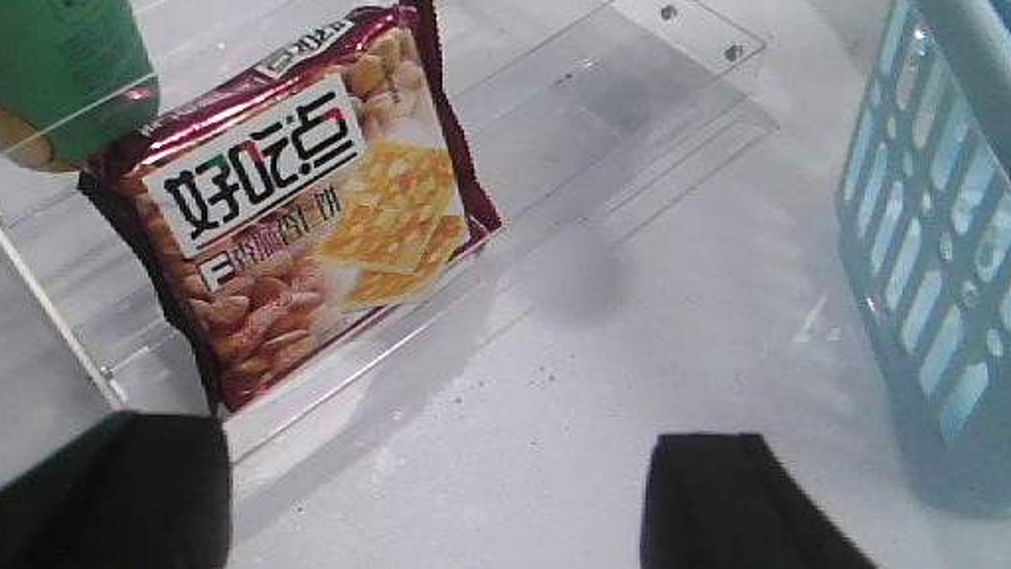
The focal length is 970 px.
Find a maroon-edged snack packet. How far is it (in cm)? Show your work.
Pixel: (305, 200)
Edge pixels: (157, 287), (451, 110)
Apparent size = sqrt((451 - 157)**2 + (287 - 110)**2) = 343 px
Actual size ~ 13.3 cm
Depth = focal length * actual size / apparent size = 970 * 13.3 / 343 = 37.6 cm
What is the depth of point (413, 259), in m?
0.407
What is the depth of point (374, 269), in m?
0.395
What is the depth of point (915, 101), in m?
0.337
